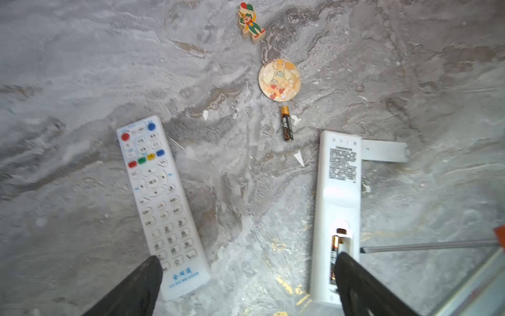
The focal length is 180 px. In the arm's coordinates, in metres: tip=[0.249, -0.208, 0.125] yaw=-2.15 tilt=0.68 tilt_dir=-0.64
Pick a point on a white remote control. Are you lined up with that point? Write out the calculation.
White remote control: pixel (171, 233)
Spot straight below the gripper: (240, 232)
Error right in the picture ≈ -0.072 m
Error up in the picture ≈ 0.003 m
Picture right, in the arm's axes = (cos(yaw), sin(yaw)) = (cos(-2.15), sin(-2.15)) = (-0.547, -0.837)
Picture up, in the arm's axes = (-sin(yaw), cos(yaw)) = (0.837, -0.547)
Move = error right · picture right + error up · picture up = -0.072 · (-0.547, -0.837) + 0.003 · (0.837, -0.547) = (0.042, 0.059) m
Target = tip + move = (0.249, -0.208) + (0.042, 0.059) = (0.291, -0.149) m
Length of the move = √(0.042² + 0.059²) = 0.072 m
Lined up (within 0.02 m)? 0.072 ≥ 0.02, so no
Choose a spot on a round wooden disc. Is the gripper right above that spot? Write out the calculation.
Round wooden disc: pixel (279, 78)
Spot straight below the gripper: (240, 232)
Error right in the picture ≈ 0.051 m
Error up in the picture ≈ 0.183 m
Picture right, in the arm's axes = (cos(yaw), sin(yaw)) = (cos(-2.15), sin(-2.15)) = (-0.547, -0.837)
Picture up, in the arm's axes = (-sin(yaw), cos(yaw)) = (0.837, -0.547)
Move = error right · picture right + error up · picture up = 0.051 · (-0.547, -0.837) + 0.183 · (0.837, -0.547) = (0.125, -0.143) m
Target = tip + move = (0.249, -0.208) + (0.125, -0.143) = (0.374, -0.351) m
Length of the move = √(0.125² + (-0.143)²) = 0.190 m
Lined up (within 0.02 m)? 0.190 ≥ 0.02, so no
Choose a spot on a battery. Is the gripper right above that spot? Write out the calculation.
Battery: pixel (284, 110)
Spot straight below the gripper: (240, 232)
Error right in the picture ≈ 0.056 m
Error up in the picture ≈ 0.139 m
Picture right, in the arm's axes = (cos(yaw), sin(yaw)) = (cos(-2.15), sin(-2.15)) = (-0.547, -0.837)
Picture up, in the arm's axes = (-sin(yaw), cos(yaw)) = (0.837, -0.547)
Move = error right · picture right + error up · picture up = 0.056 · (-0.547, -0.837) + 0.139 · (0.837, -0.547) = (0.086, -0.123) m
Target = tip + move = (0.249, -0.208) + (0.086, -0.123) = (0.335, -0.331) m
Length of the move = √(0.086² + (-0.123)²) = 0.150 m
Lined up (within 0.02 m)? 0.150 ≥ 0.02, so no
